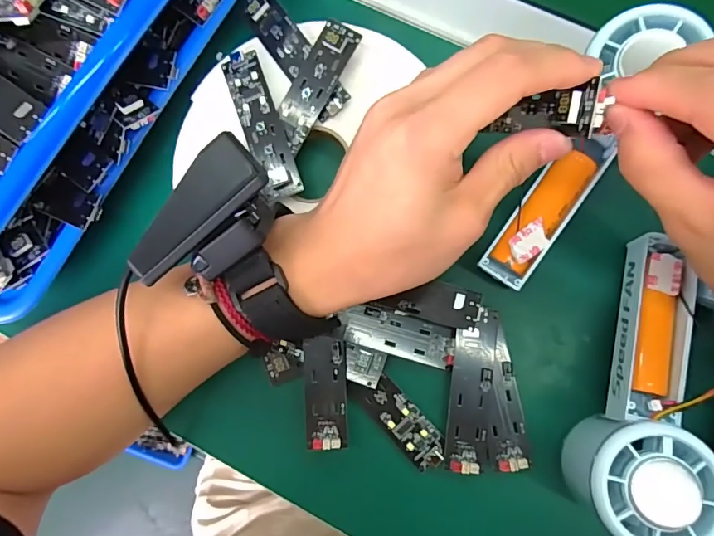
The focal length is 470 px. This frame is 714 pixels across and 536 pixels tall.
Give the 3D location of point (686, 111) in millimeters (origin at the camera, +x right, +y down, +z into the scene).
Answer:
(114, -54, 162)

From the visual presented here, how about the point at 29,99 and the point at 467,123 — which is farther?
the point at 29,99

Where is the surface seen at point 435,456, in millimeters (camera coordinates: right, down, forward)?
(45, 108, 268)

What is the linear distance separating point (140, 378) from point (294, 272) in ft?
0.312

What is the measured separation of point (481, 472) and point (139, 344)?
7.71 inches

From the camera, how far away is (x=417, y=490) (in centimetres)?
27.1

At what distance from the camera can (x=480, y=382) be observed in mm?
268

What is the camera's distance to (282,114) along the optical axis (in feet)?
0.922

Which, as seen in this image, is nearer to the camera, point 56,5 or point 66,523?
point 56,5

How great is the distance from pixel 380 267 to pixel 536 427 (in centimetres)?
14.2

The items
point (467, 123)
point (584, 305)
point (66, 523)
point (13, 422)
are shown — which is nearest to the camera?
point (467, 123)

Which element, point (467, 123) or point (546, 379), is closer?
point (467, 123)

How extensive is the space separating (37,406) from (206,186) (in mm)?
160

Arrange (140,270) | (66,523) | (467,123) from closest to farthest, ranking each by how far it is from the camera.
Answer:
(467,123) → (140,270) → (66,523)

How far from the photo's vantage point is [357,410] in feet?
0.908

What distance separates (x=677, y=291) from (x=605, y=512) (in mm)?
114

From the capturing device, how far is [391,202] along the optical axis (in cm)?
18.9

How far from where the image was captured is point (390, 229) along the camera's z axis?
0.636 feet

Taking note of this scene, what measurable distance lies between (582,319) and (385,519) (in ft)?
0.546

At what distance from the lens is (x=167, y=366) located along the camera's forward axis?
0.242m

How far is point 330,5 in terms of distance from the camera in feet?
1.006

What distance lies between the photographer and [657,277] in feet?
0.797

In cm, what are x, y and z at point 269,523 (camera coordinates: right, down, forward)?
(-7.7, 22.6, 41.5)
